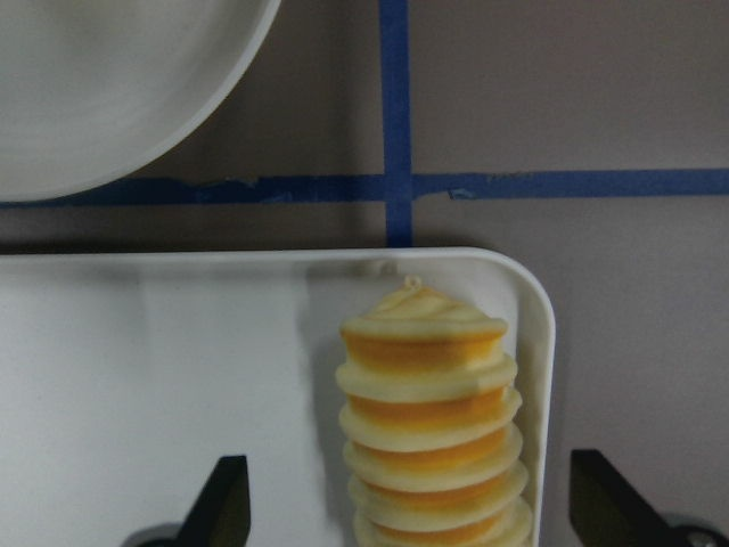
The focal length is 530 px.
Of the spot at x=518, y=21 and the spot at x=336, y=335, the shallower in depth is the spot at x=518, y=21.
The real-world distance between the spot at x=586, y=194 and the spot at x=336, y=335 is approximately 108 mm.
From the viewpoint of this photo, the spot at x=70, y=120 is 183 mm away.
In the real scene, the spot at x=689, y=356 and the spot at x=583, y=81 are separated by 117 mm, point to point.
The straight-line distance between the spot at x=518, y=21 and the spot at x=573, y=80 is 28 mm.
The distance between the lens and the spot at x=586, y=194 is 196 mm.
